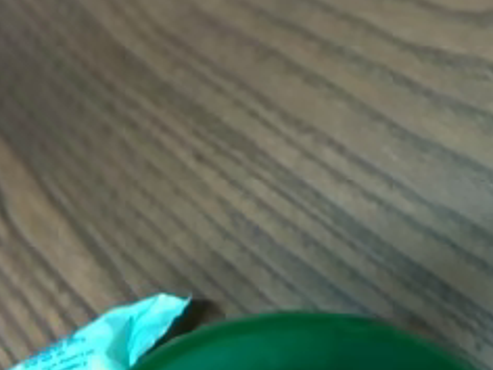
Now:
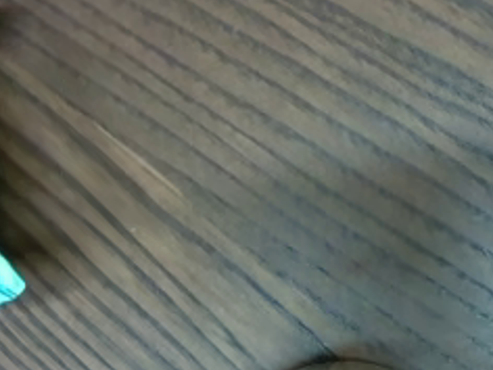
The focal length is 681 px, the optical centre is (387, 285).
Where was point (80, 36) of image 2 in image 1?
hidden
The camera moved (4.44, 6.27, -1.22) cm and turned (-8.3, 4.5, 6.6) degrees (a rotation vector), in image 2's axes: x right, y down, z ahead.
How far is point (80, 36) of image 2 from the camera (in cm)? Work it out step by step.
Match in image 1: hidden, so can't triangulate
Estimated depth ≈ 17.3 cm
